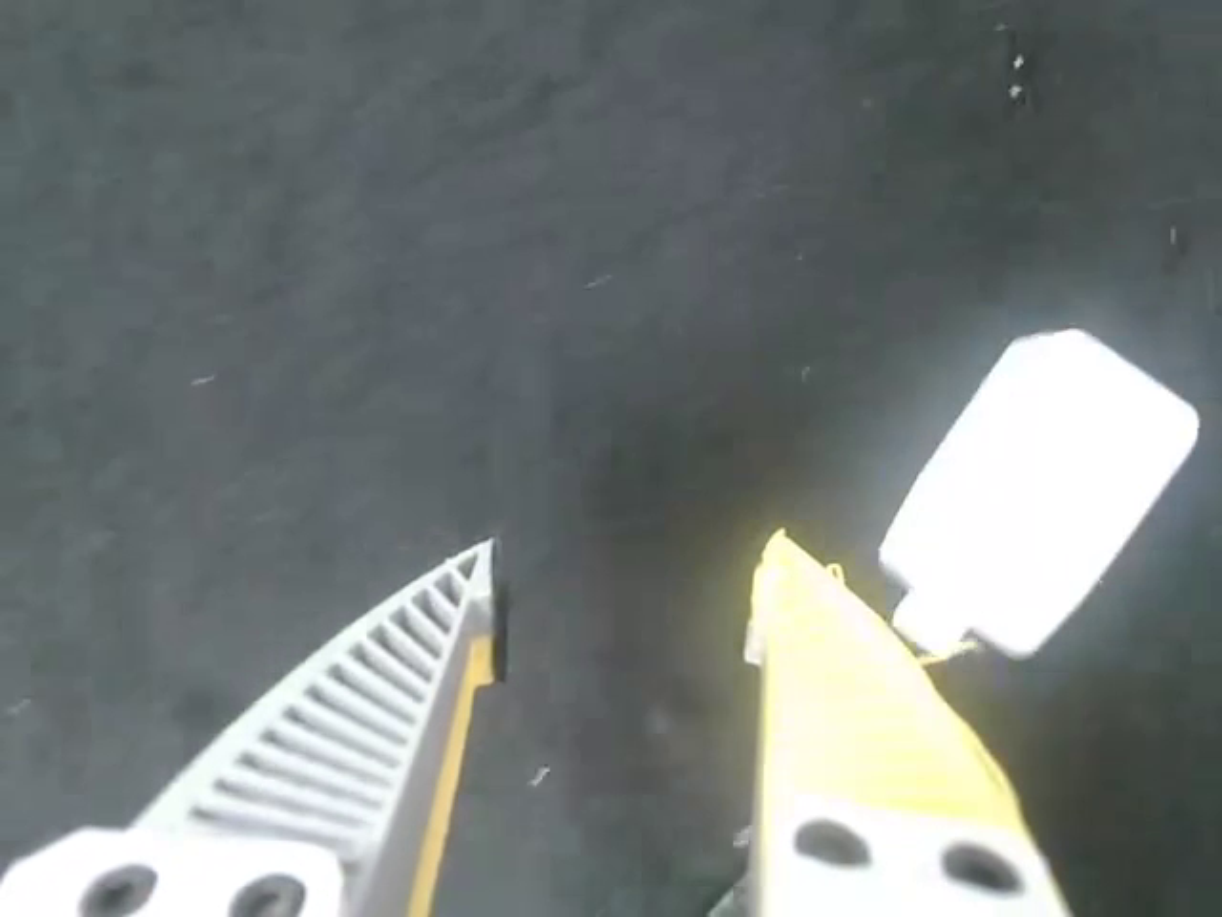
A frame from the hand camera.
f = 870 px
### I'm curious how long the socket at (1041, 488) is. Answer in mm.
63

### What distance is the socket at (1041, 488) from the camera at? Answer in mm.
152

